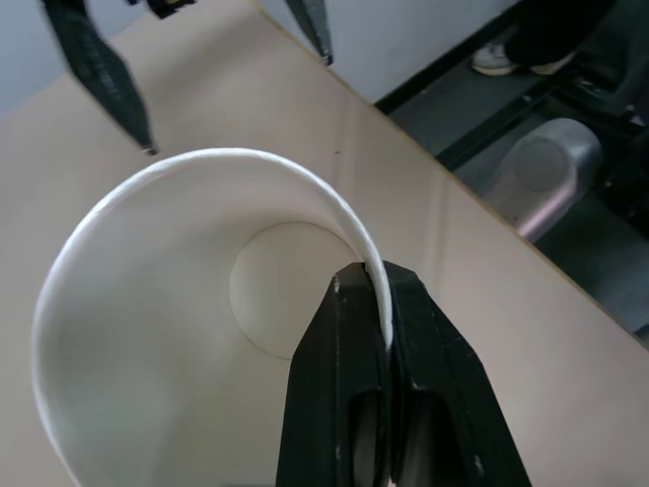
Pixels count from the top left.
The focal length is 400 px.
- point (262, 337) vs point (143, 472) farther: point (262, 337)
- depth at point (220, 372) (millimetres): 123
- point (596, 176) distance from viewpoint (millimetres): 399
- point (565, 180) z-depth (millimetres): 411
- point (413, 333) camera range (millimetres): 65
- point (50, 334) z-depth (millimetres): 73
- 3D dist point (565, 180) to point (596, 176) (millimetres): 28
- spatial distance point (262, 337) to point (220, 372) (millimetres): 20
